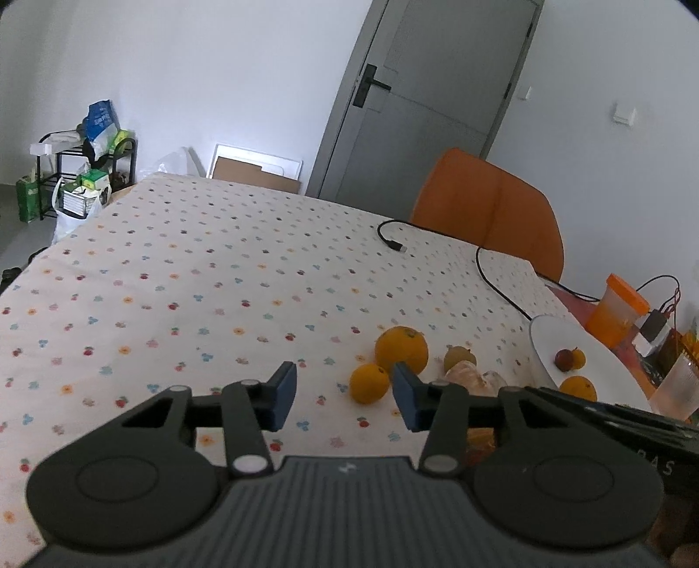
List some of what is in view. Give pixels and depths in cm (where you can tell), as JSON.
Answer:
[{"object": "orange chair", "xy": [489, 209], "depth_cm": 75.2}, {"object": "black cable", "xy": [395, 245]}]

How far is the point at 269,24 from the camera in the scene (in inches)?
44.60

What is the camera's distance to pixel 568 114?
3.353ft

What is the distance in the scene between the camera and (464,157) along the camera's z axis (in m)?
0.702

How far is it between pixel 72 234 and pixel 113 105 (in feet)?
5.520

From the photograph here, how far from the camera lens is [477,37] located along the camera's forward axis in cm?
122.5

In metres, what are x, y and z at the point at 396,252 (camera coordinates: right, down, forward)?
(0.063, -0.053, 0.423)

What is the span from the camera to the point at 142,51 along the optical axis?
106.5cm

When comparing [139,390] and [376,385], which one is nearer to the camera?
[139,390]

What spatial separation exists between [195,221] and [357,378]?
25.2 cm

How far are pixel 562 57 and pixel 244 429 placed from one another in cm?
184.4

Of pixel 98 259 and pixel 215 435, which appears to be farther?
pixel 98 259

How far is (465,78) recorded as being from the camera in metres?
1.366

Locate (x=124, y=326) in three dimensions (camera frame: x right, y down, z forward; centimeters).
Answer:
(-15.1, 2.3, 18.2)

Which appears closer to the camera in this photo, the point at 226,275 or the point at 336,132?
the point at 226,275

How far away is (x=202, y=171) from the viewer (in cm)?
151.8

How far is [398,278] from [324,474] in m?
0.313

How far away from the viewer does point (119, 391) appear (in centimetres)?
14.5
